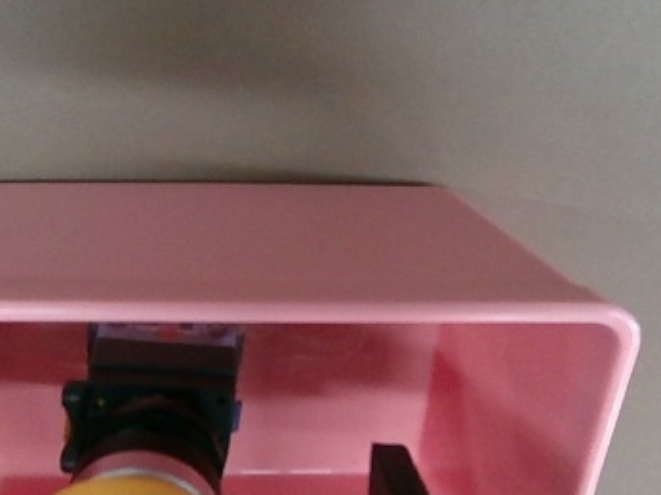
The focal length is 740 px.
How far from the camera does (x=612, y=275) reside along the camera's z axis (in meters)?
0.212

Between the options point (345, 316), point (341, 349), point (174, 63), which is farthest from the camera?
point (341, 349)

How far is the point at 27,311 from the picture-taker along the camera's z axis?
0.366 ft

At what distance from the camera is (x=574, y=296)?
0.441 feet

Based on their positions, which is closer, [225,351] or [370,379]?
[225,351]

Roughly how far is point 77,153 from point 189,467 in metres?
0.082

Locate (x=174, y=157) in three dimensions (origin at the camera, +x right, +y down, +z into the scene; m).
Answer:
(-0.038, -0.022, 0.177)

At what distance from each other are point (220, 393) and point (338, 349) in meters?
0.056

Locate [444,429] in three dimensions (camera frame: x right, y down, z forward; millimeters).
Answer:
(30, 49, 208)

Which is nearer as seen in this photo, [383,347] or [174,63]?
[174,63]

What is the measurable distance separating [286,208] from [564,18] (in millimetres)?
79

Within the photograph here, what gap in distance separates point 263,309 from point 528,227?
0.103m

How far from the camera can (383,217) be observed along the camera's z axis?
166 mm

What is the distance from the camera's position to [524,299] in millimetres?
131

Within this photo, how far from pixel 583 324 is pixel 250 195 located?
0.253 feet

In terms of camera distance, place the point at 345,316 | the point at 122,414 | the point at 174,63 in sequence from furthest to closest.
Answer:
the point at 174,63 → the point at 122,414 → the point at 345,316

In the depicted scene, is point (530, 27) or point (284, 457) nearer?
point (530, 27)

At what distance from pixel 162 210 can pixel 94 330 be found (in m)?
0.034

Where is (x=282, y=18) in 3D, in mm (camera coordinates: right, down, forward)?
(-11, -53, 166)

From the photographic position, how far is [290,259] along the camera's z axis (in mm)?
139

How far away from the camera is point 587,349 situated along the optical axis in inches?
5.57

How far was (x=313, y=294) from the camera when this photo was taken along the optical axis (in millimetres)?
125

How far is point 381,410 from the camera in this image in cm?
21.9
